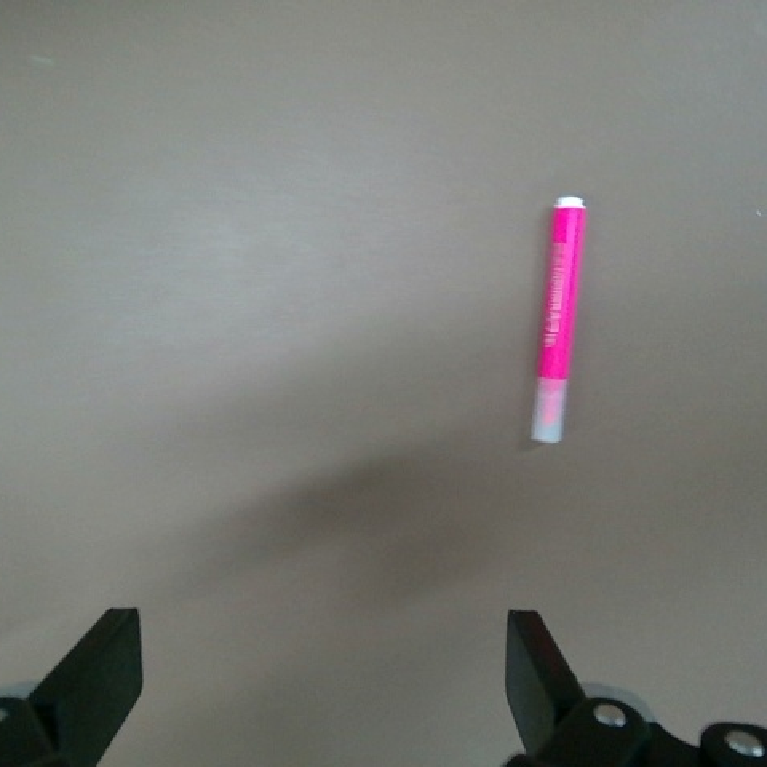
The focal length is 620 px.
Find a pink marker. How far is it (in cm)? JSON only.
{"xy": [571, 211], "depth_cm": 32.6}
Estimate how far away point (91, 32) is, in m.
0.305
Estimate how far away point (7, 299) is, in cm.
31.8
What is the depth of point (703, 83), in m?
0.333
